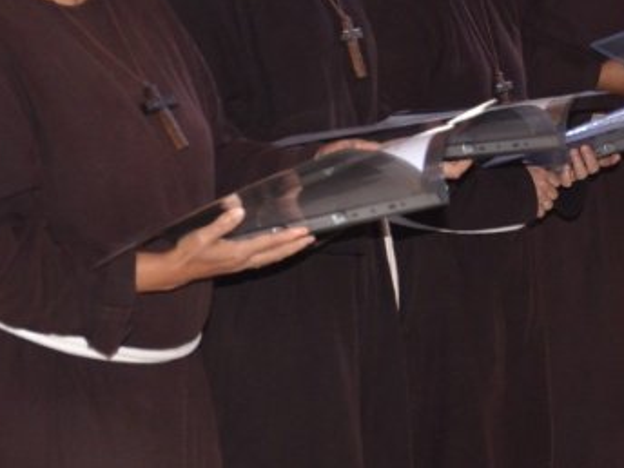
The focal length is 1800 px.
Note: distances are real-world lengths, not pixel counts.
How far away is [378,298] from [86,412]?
0.95 metres

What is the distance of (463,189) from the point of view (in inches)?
142

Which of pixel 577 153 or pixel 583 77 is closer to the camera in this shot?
pixel 577 153

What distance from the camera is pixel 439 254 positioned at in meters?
3.67

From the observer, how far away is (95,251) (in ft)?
7.64

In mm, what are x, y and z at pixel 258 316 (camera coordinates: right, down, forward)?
(-88, 136, 2965)

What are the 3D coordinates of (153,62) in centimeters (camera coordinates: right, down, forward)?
(-22, -23, 247)

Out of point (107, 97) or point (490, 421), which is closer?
point (107, 97)

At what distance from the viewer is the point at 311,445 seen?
9.75 feet

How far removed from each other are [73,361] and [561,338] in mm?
2201

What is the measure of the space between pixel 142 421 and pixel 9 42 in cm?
53

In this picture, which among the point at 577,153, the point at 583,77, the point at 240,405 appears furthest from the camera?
the point at 583,77

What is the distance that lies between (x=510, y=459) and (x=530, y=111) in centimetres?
140

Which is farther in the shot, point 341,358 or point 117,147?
point 341,358

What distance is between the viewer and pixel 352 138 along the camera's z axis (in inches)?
112

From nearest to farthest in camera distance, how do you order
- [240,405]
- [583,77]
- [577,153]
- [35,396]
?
[35,396] < [240,405] < [577,153] < [583,77]

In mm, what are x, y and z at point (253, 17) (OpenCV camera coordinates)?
(-97, -357, 2987)

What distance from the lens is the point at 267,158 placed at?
269cm

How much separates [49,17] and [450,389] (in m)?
1.55

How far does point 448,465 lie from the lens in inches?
144

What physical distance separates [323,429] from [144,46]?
2.64ft

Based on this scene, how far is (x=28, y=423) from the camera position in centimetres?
233

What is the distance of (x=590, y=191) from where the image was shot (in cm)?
443
